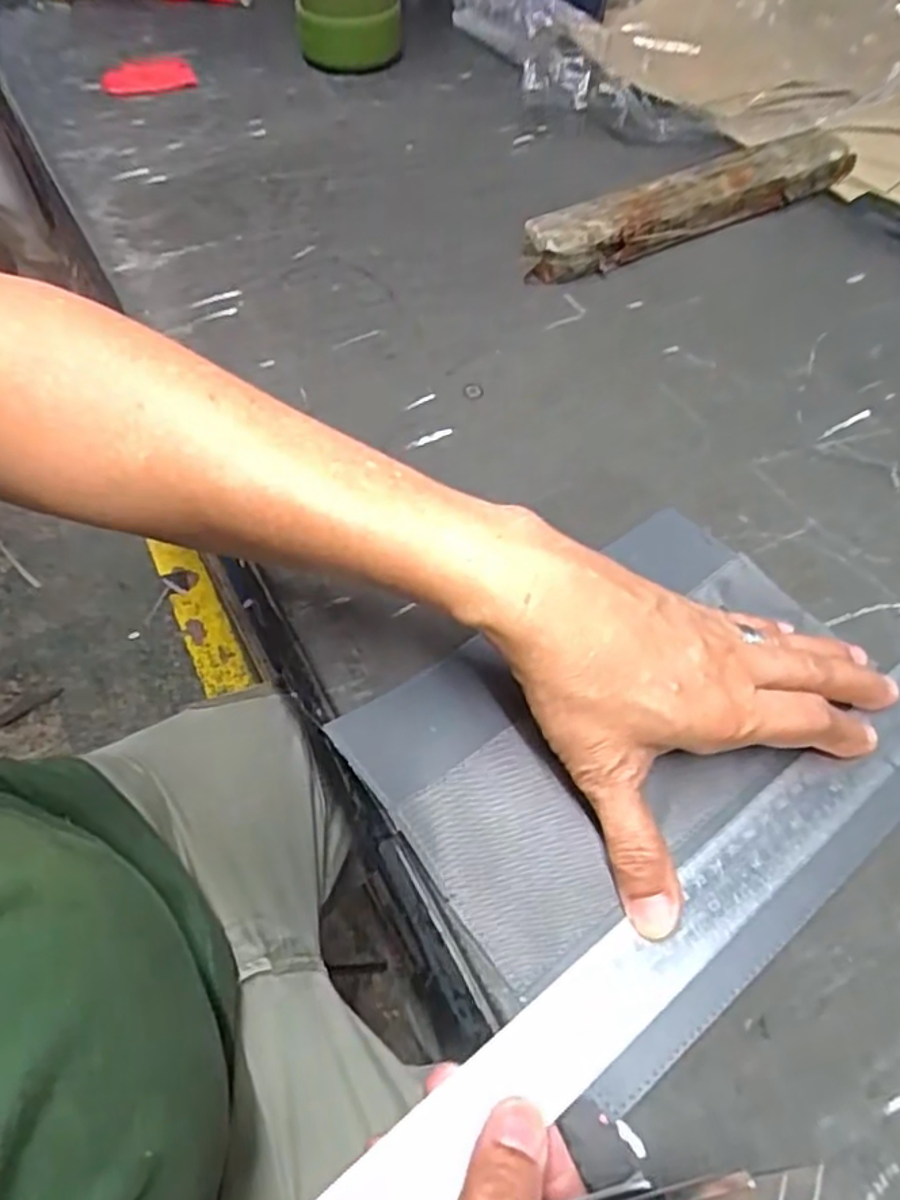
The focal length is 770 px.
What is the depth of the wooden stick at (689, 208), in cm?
55.3
